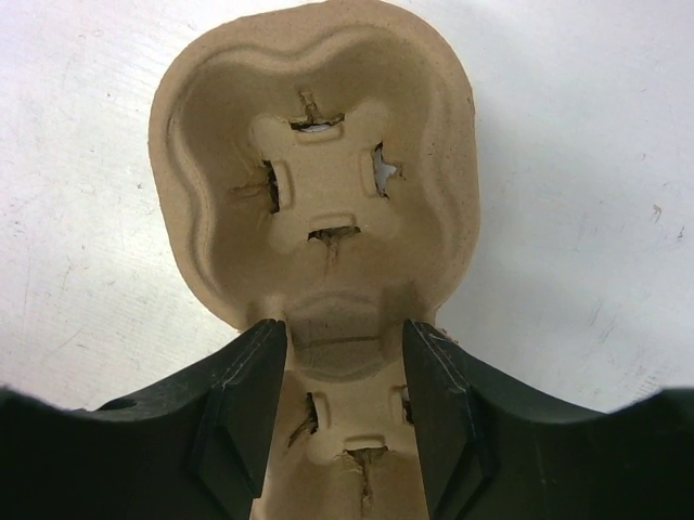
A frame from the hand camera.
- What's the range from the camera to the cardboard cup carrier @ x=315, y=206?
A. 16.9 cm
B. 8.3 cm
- A. 16.9 cm
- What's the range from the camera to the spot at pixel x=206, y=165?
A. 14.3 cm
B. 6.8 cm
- A. 14.3 cm
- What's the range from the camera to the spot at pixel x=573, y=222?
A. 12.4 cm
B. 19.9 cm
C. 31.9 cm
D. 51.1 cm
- B. 19.9 cm
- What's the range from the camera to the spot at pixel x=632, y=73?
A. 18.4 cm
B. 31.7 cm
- A. 18.4 cm
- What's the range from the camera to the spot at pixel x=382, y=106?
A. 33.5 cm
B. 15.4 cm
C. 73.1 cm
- B. 15.4 cm
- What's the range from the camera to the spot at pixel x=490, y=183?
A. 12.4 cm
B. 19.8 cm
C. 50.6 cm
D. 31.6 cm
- B. 19.8 cm
